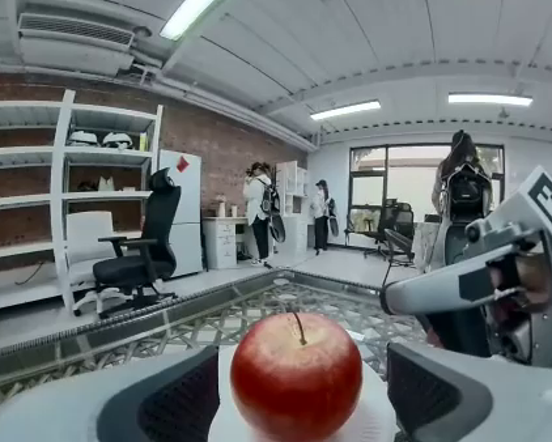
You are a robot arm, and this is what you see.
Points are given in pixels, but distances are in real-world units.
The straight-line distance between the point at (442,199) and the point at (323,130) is 4.01 metres.
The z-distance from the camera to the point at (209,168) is 3.25 metres.
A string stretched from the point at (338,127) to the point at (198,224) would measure 3.79 metres.
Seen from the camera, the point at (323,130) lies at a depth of 4.63 metres.
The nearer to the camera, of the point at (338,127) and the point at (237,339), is the point at (237,339).
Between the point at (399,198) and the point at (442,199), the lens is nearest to the point at (442,199).
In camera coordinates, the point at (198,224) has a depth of 2.49 metres.
